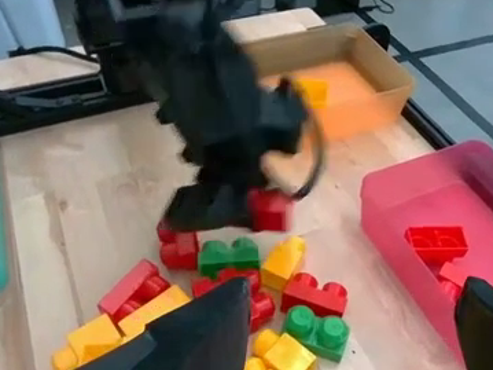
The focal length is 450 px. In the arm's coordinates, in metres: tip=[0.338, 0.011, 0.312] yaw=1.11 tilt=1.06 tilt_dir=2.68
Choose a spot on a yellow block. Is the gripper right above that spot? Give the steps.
Yellow block: at (283, 260)
Spot straight below the gripper: below the picture
Error right in the picture ≈ -0.041 m
Error up in the picture ≈ 0.208 m
Picture right, in the arm's axes = (cos(yaw), sin(yaw)) = (cos(1.11), sin(1.11)) = (0.445, 0.896)
Picture up, in the arm's axes = (-sin(yaw), cos(yaw)) = (-0.896, 0.445)
Move = error right × picture right + error up × picture up = -0.041 × (0.445, 0.896) + 0.208 × (-0.896, 0.445) = (-0.205, 0.056) m
Goal = tip + move = (0.338, 0.011) + (-0.205, 0.056) = (0.133, 0.067) m
Distance to move = √((-0.205)² + 0.056²) = 0.213 m
Lined up (within 0.02 m)? 0.213 ≥ 0.02, so no
